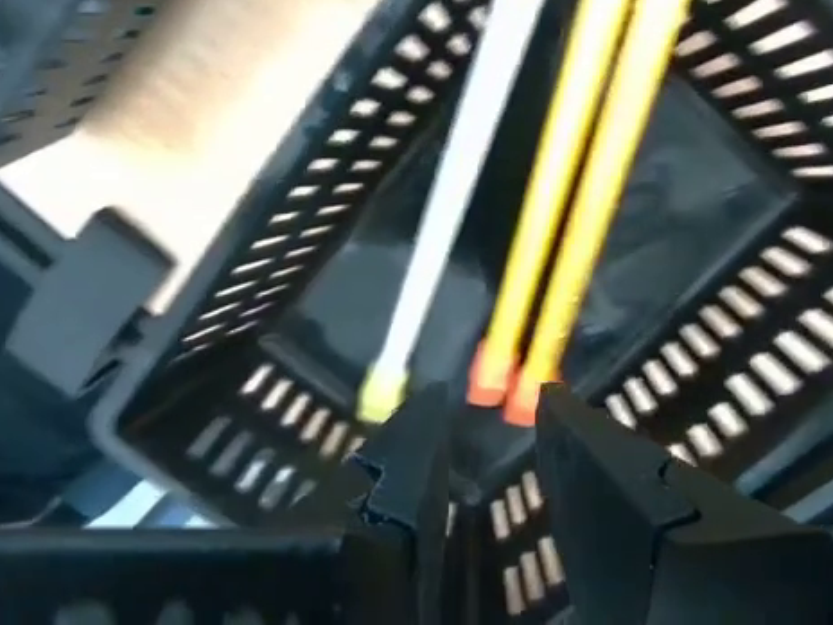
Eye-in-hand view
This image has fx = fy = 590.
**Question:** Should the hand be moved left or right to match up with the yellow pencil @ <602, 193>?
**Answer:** Right.

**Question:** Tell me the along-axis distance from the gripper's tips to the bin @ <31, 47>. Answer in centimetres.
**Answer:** About 1.8 cm.

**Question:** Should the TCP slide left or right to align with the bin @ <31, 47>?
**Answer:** Left.

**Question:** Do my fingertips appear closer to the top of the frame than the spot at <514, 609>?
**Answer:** Yes.

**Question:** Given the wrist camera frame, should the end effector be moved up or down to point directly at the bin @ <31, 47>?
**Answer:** Up.

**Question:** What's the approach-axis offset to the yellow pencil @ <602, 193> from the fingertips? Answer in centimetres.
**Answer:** About 1.9 cm.

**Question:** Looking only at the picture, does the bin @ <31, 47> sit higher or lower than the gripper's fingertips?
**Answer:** Higher.

